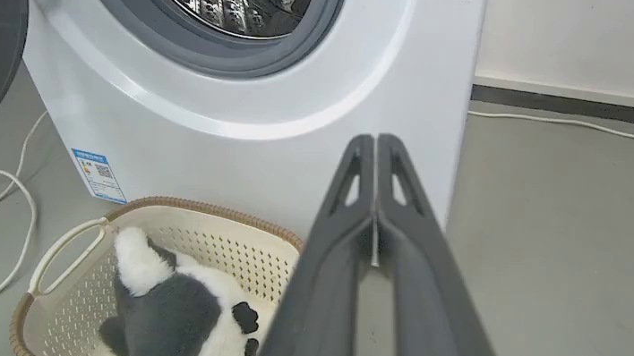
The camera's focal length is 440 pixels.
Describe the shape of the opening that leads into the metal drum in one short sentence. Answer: The opening is round.
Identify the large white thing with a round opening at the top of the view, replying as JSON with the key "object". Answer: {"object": "washing machine"}
Please compare the basket seen at (224, 243) and the spot at pixel (16, 340) and say which is nearer to the camera. Answer: The spot at pixel (16, 340)
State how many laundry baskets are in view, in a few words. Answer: One basket
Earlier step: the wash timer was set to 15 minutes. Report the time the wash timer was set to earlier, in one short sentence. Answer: The wash timer was set to 15 minutes.
What's the length of the vector from the spot at pixel (473, 39) to the spot at pixel (161, 173)? Answer: Approx. 0.506 m
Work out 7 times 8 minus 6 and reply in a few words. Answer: It is 50
What's the z-distance of the spot at pixel (473, 39) from the camera? Answer: Approx. 0.379 m
Estimate the camera's range to the spot at pixel (538, 181). Answer: Approx. 0.817 m
